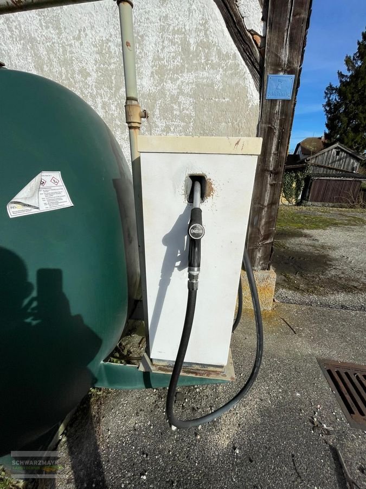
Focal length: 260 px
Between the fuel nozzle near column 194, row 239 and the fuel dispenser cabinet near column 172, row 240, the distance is 16.3 centimetres.
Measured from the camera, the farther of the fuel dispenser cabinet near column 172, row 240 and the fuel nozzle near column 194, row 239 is the fuel dispenser cabinet.
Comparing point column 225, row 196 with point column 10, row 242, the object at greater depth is point column 225, row 196.
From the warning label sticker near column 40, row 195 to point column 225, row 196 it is 64.2 centimetres.
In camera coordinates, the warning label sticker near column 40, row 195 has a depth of 85.2 centimetres.
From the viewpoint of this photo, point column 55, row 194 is 88.8 centimetres away.
